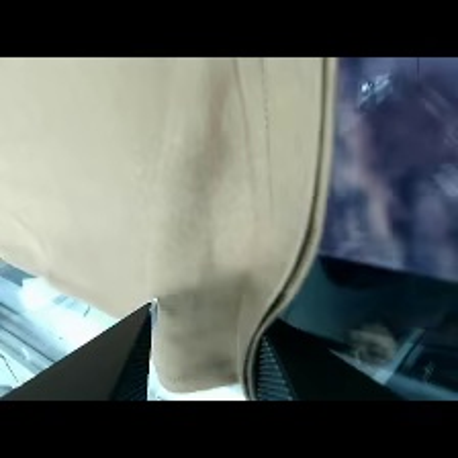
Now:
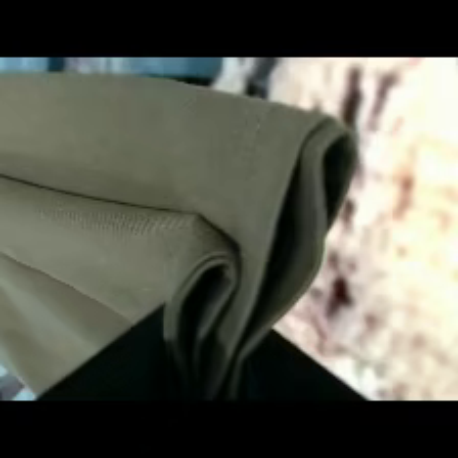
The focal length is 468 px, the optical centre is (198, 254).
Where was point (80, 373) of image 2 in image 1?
on the gripper
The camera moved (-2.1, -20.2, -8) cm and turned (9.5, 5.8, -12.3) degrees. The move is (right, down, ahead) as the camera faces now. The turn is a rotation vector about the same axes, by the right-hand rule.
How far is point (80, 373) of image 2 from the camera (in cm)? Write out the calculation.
In image 1: it moves with the camera, so can't triangulate
Depth by eye ≈ 13.4 cm
